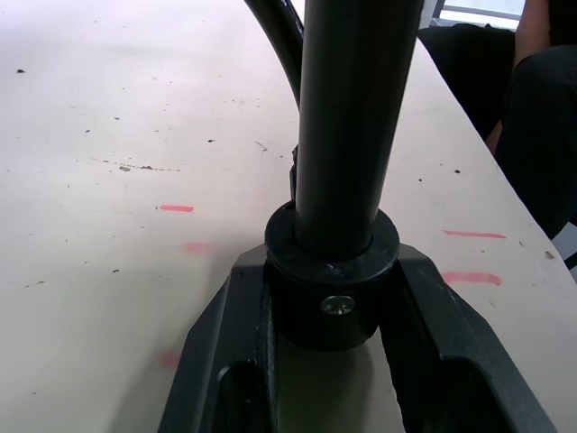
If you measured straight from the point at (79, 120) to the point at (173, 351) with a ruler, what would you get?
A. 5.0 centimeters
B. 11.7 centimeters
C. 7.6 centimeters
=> B
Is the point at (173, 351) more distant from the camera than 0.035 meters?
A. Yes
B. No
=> A
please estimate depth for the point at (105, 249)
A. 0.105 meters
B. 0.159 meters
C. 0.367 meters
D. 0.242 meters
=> A
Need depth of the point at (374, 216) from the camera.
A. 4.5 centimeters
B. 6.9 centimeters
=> B
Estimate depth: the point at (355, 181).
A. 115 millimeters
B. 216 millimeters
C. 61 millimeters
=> C
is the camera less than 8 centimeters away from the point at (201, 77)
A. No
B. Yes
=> A
